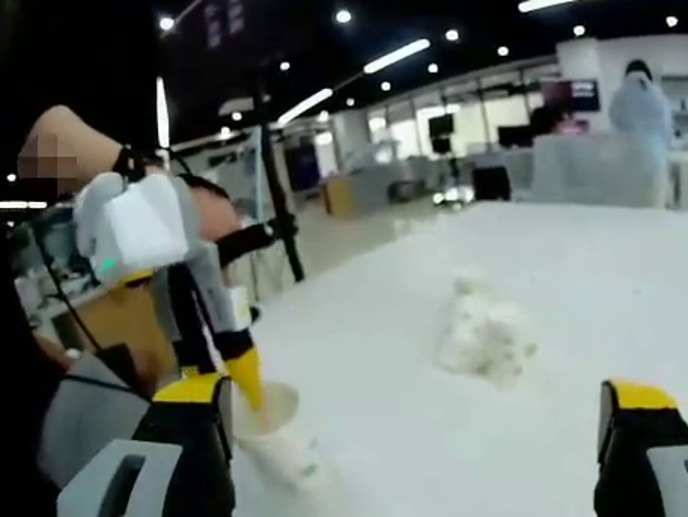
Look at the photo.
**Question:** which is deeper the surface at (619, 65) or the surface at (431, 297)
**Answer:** surface at (619, 65)

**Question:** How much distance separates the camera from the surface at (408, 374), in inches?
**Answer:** 15.1

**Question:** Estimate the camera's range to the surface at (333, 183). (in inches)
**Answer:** 204.5

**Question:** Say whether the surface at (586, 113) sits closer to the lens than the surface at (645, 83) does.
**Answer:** no

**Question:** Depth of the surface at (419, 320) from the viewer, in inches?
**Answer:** 19.7

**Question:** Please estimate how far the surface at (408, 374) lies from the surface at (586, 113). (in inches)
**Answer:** 122.5

